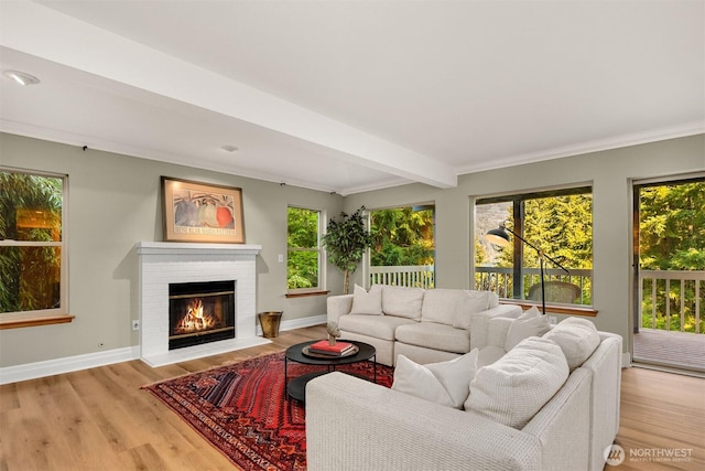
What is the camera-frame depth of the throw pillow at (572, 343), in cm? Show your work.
Opposite edges: (562, 351), (594, 324)
True size across the view ≈ 20.8 cm
Apparent size = sqrt((594 - 562)^2 + (351 - 324)^2) = 42 px
Focal length ≈ 370 px
Depth = focal length * true size / apparent size = 370 * 20.8 / 42 = 183.2 cm
